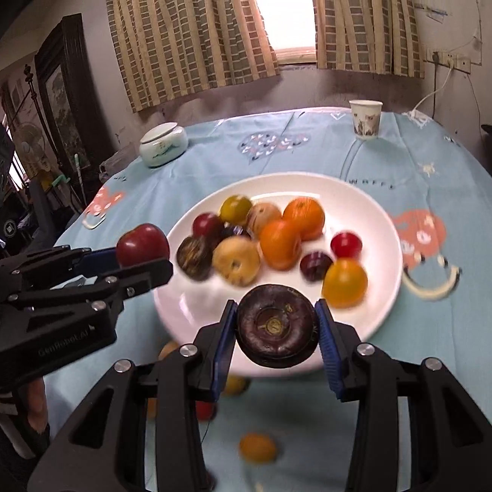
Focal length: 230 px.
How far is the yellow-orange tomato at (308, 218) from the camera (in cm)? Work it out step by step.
Actual size ≈ 4.7 cm
Opposite edges: (292, 200), (321, 233)
Size in pixels = sqrt((321 - 292)^2 + (233 - 200)^2) = 44 px
Distance = focal length * actual size / size in pixels = 230 * 4.7 / 44 = 24.6 cm
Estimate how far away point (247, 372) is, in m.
0.14
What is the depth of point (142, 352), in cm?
19.4
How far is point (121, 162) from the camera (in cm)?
89.6
